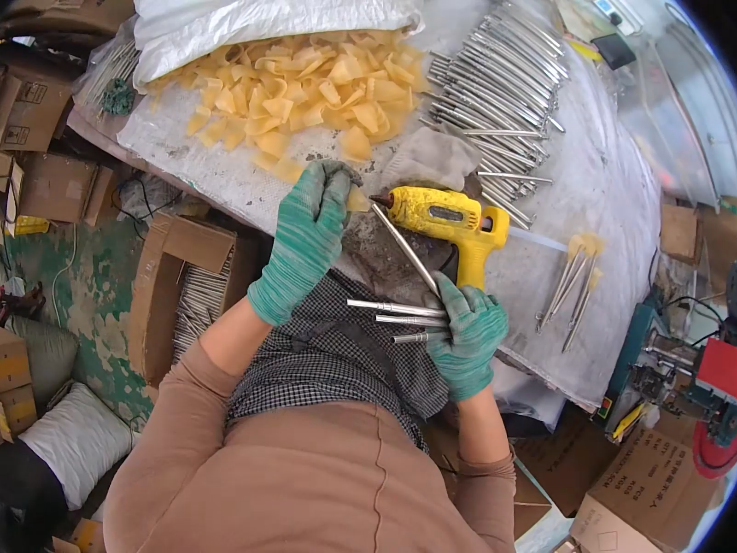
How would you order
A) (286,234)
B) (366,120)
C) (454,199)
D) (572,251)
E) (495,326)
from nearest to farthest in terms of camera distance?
(286,234), (495,326), (454,199), (366,120), (572,251)

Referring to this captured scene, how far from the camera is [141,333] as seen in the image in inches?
21.33

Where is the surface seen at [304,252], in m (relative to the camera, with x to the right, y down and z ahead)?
(-0.052, -0.020, 0.229)

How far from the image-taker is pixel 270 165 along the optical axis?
12.49 inches

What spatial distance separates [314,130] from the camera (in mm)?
323

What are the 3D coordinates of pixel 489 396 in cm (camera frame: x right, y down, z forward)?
(14.7, 14.1, 29.7)

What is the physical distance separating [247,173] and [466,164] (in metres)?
0.260

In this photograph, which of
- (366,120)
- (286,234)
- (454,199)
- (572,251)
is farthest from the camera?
(572,251)

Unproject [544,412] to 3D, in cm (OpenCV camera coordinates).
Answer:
(44.4, 32.4, 54.5)

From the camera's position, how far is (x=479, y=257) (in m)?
0.319

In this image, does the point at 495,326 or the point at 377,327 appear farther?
the point at 377,327

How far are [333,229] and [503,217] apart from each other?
21.5 cm

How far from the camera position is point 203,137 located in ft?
0.994

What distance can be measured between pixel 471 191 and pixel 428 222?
0.097m

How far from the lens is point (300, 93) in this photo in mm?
286

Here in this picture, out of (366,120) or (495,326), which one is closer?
(495,326)

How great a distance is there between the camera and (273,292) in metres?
0.241

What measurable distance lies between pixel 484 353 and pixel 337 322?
0.749ft

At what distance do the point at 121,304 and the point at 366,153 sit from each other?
1.116 m

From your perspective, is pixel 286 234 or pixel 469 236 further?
pixel 469 236

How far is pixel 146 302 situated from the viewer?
0.536 meters

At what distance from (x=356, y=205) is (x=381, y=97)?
0.168 meters

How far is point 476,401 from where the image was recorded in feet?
0.955
